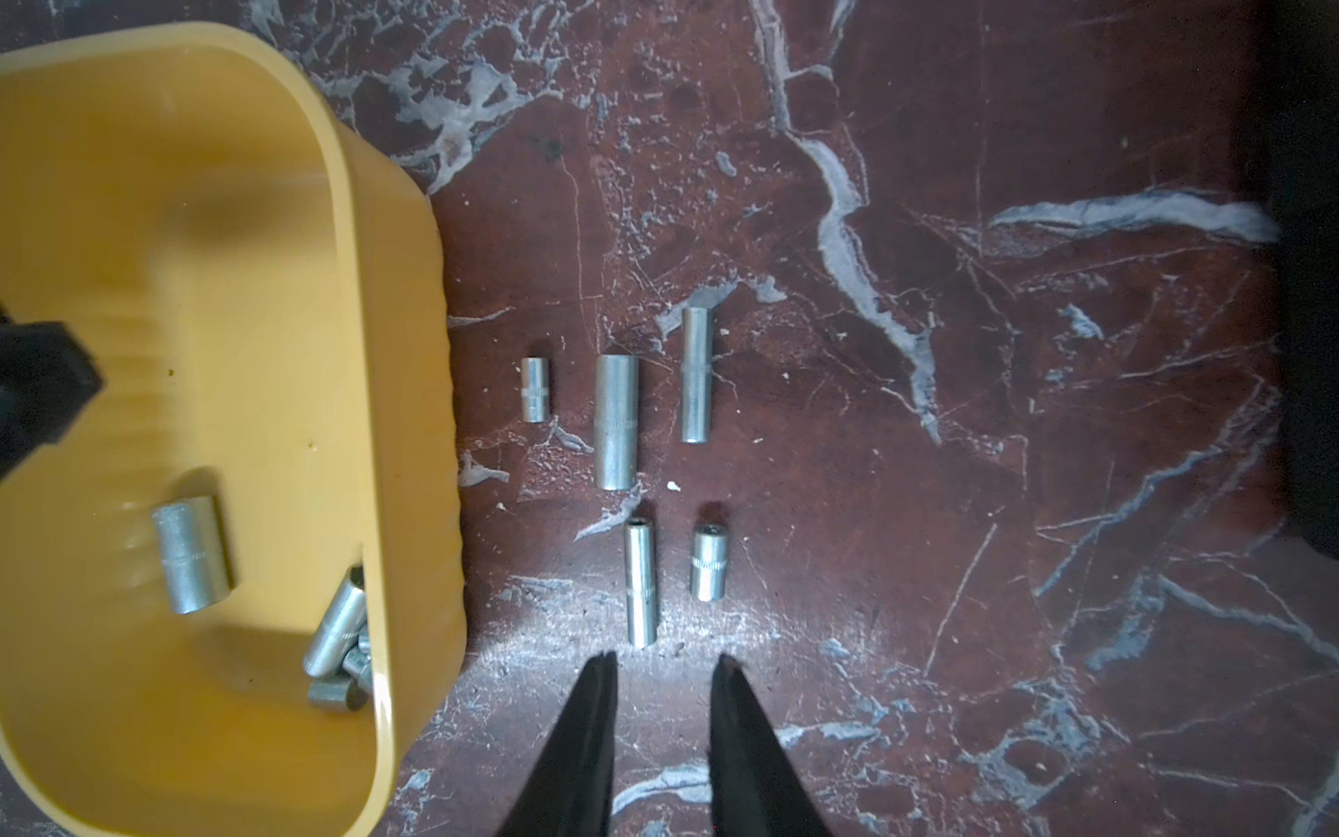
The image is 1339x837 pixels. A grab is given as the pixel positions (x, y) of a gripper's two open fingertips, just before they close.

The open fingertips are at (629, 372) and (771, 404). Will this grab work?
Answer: No

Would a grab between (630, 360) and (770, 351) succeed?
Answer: No

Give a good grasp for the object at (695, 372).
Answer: [[665, 375], [732, 375]]

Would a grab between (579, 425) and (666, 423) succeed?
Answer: Yes

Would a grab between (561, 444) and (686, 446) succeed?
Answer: Yes

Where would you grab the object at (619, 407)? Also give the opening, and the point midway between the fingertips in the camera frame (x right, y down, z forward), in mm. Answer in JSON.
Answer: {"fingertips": [[577, 418], [668, 421]], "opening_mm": 38, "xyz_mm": [-15, 3, 188]}

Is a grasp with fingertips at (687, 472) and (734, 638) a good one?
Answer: Yes

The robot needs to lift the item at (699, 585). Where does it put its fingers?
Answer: [[704, 481], [715, 628]]

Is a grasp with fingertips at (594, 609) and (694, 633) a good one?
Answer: Yes

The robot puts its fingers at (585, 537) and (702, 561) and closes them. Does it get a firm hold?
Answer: No

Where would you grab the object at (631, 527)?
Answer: [[609, 596], [674, 583]]

